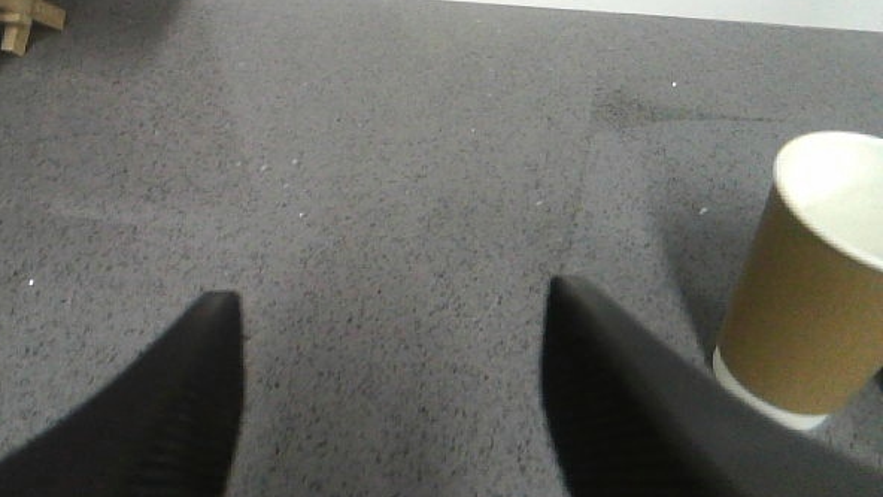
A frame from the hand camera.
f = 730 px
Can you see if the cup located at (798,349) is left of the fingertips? No.
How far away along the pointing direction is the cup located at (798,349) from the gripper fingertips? Roughly 16.7 cm.
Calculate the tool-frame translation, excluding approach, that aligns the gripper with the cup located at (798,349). 18.3 cm to the right and 13.3 cm down.
